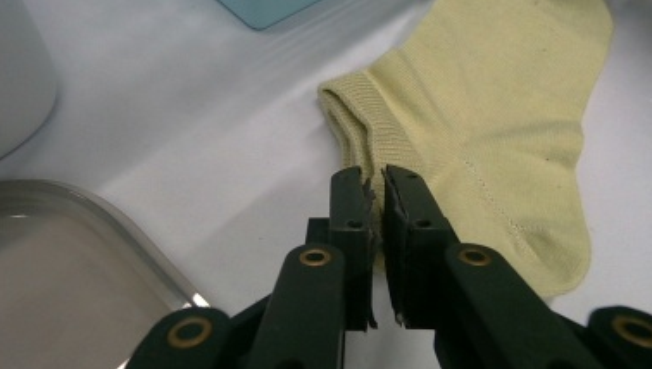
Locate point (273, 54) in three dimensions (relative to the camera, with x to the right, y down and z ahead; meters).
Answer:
(-0.021, -0.051, 0.147)

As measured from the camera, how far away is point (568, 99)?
15.9 cm

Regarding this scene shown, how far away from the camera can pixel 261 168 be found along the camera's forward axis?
0.124m

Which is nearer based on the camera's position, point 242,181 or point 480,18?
point 242,181

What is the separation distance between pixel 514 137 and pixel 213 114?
0.110 meters

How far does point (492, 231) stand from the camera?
114 millimetres

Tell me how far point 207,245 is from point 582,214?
0.419ft

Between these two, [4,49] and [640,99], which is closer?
[4,49]

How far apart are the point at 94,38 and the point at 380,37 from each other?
11.2 cm

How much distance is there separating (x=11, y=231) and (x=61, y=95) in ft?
0.158

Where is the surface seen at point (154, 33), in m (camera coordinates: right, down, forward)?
(-0.065, -0.057, 0.142)

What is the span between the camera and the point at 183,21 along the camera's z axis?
0.147 metres

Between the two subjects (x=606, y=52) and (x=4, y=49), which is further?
(x=606, y=52)

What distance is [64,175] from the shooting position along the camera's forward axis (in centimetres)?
11.2

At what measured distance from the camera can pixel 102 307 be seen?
9.6 centimetres

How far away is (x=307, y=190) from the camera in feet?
0.402

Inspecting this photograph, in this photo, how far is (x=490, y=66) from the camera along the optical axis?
15.9 centimetres
